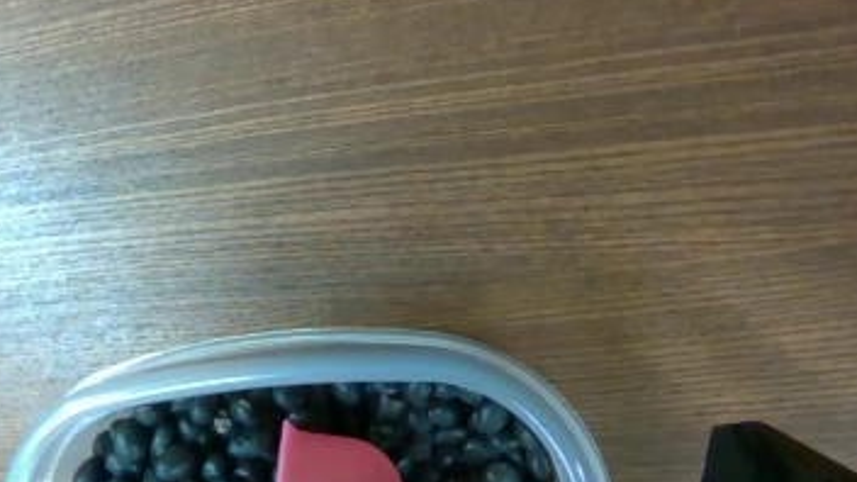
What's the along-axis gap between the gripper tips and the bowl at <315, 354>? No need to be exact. 9 cm
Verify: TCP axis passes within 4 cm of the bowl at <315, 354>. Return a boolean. false
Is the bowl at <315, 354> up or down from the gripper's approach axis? down
